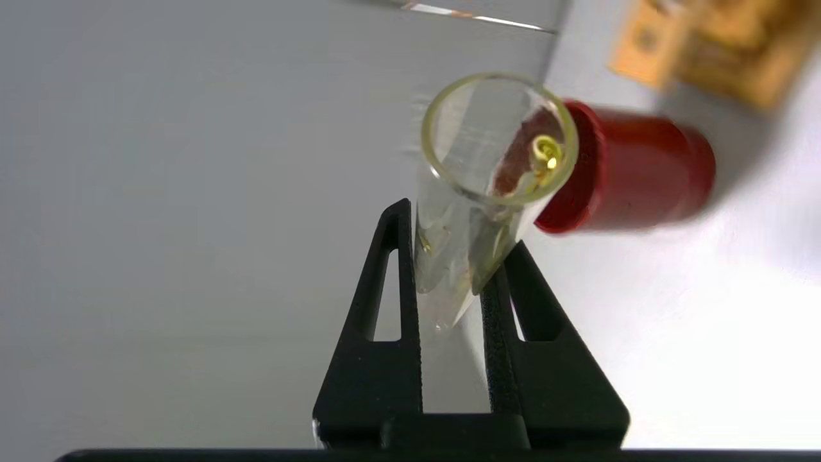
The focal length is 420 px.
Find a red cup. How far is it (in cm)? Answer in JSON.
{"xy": [637, 187], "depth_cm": 22.9}
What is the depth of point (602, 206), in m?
0.227
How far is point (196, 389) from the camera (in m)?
0.576
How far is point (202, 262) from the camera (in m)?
0.456
